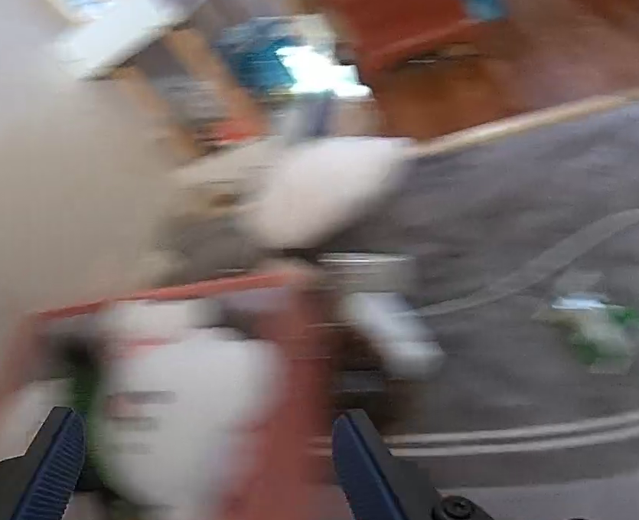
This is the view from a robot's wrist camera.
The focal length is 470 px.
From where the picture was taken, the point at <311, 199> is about 50.9 centimeters away.
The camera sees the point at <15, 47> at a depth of 52.5 centimeters.
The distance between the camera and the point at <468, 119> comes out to 123.0 centimeters.
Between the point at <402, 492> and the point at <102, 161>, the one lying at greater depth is the point at <102, 161>.
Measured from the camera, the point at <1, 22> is 50.5 centimeters away.
